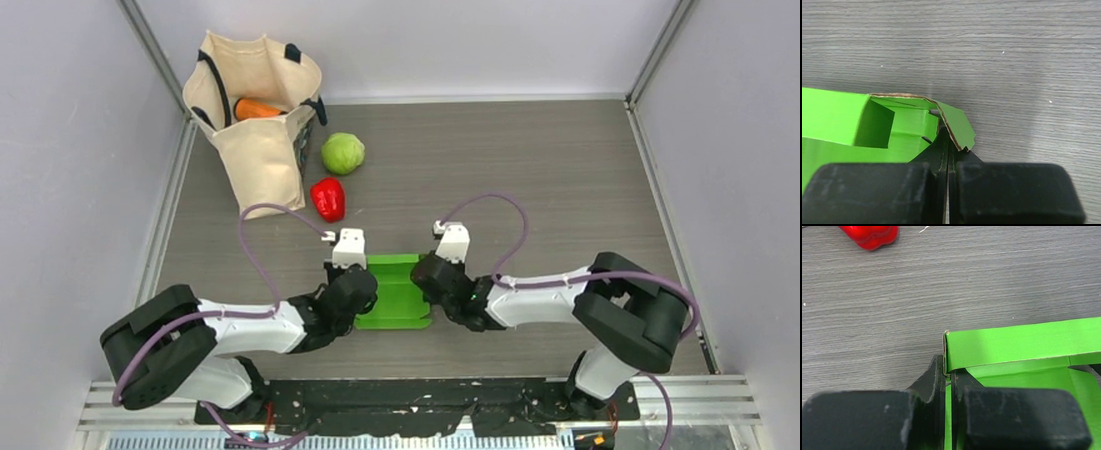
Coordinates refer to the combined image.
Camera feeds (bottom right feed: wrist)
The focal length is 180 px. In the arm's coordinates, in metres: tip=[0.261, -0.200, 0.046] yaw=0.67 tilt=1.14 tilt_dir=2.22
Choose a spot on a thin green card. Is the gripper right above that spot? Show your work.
Thin green card: pixel (1012, 345)
Where the gripper would land: (947, 361)
Error right in the picture: about 0.035 m
Error up in the picture: about 0.003 m
Picture right, in the arm's axes = (cos(yaw), sin(yaw)) = (cos(0.67), sin(0.67)) = (0.784, 0.621)
Picture up, in the arm's axes = (-sin(yaw), cos(yaw)) = (-0.621, 0.784)
Move = error right * picture right + error up * picture up = 0.035 * (0.784, 0.621) + 0.003 * (-0.621, 0.784) = (0.026, 0.024) m
Target = tip + move = (0.261, -0.200) + (0.026, 0.024) = (0.287, -0.176) m
Length of the move = sqrt(0.026^2 + 0.024^2) = 0.035 m
Lined up (within 0.02 m)? 0.035 >= 0.02, so no
